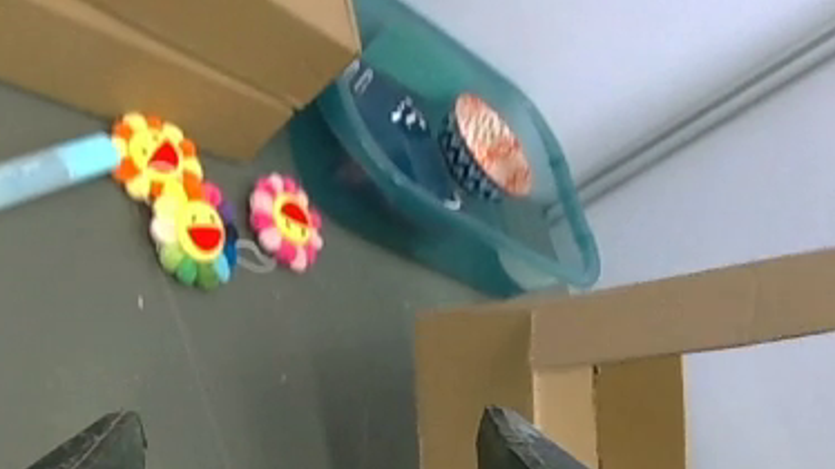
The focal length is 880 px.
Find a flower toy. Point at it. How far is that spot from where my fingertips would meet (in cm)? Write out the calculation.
Where the fingertips would meet: pixel (307, 431), depth ≈ 14.9 cm
Flower toy: pixel (282, 217), depth ≈ 63.0 cm
Ahead = object depth - fingertip depth = 63.0 - 14.9 = 48.1 cm
Right of the fingertips ≈ -1.5 cm
Down from the fingertips ≈ -9.2 cm
Distance = √(ahead² + right² + down²) = √(48.1² + (-1.5)² + (-9.2)²) = 49.0 cm
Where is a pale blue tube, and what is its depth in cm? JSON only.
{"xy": [5, 184], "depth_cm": 47.0}
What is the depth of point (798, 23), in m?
0.892
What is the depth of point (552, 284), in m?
0.806
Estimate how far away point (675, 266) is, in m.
0.965
